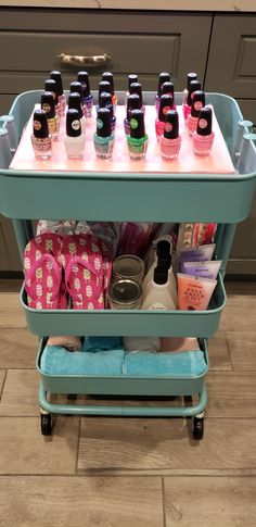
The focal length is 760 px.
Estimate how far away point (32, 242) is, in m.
1.426
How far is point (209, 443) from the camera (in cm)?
175.2
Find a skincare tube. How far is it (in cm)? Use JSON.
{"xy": [202, 268], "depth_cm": 145.7}
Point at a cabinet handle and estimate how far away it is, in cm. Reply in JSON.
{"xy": [84, 60], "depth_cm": 160.5}
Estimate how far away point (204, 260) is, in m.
1.473
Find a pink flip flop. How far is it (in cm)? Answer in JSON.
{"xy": [45, 273], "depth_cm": 143.2}
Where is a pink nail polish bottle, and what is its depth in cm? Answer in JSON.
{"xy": [170, 137], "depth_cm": 125.2}
